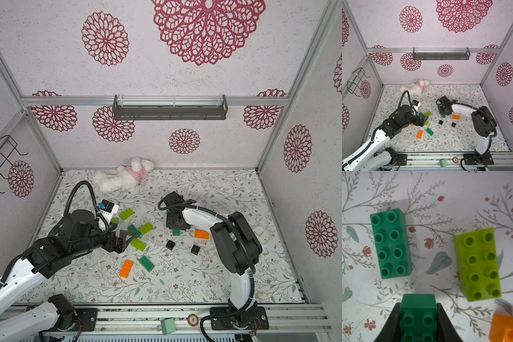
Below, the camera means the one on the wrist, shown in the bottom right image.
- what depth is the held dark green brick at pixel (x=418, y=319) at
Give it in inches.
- The held dark green brick at pixel (x=418, y=319) sits about 3.1 in away.
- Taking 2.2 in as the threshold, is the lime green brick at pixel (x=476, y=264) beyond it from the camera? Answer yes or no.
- Yes.
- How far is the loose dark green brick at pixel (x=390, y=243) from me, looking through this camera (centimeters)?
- Roughly 9.4 cm from the viewpoint.
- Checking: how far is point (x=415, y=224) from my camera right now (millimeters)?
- It's 110 mm away.
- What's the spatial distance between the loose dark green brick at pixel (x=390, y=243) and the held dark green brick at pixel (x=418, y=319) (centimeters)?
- They're about 6.9 cm apart.
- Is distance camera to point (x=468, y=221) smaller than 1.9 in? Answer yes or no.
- No.
